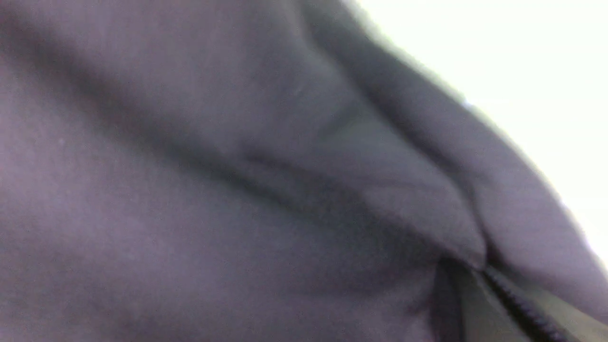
Prompt: Estimate depth: the point at (472, 76).
Response: approx. 12.0 cm

Prompt: Estimate depth: the point at (508, 30).
Response: approx. 11.6 cm

Prompt: Estimate depth: the point at (576, 122).
Response: approx. 12.6 cm

